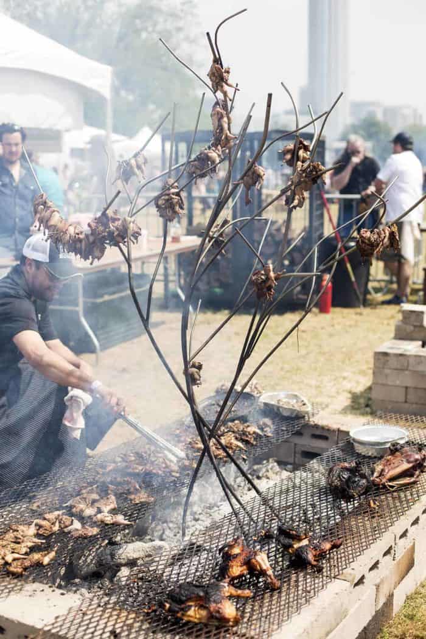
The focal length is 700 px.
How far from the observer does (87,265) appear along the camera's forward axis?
7.00 meters

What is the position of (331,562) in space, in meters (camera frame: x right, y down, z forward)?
(0.45, 0.92, 2.65)

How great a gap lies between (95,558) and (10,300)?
1589 millimetres

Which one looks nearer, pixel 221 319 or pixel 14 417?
pixel 14 417

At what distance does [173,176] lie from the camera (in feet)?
36.5

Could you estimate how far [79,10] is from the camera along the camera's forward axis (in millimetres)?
26125

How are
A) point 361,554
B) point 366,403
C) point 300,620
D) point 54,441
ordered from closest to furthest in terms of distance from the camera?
point 300,620
point 361,554
point 54,441
point 366,403

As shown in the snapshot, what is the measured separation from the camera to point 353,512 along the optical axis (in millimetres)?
3092

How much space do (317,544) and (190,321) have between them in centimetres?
661

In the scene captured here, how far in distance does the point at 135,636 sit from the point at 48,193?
5.48m

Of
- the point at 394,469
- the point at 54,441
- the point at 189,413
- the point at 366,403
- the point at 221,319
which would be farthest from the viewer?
the point at 221,319

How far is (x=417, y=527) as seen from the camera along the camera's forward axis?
3184 mm

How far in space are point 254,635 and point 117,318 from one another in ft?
24.6

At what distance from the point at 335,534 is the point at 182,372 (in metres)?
4.09

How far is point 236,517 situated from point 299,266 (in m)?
1.07

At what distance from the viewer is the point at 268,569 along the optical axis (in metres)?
2.51

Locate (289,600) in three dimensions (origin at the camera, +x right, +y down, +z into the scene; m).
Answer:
(0.26, 0.96, 2.39)

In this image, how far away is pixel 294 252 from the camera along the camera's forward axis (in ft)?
32.4

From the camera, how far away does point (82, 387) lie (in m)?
3.82

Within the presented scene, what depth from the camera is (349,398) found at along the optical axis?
6301 millimetres

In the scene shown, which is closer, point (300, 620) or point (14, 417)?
point (300, 620)

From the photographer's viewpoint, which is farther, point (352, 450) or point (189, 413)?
point (189, 413)

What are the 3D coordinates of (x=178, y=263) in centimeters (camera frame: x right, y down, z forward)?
(-51, -81, 1019)
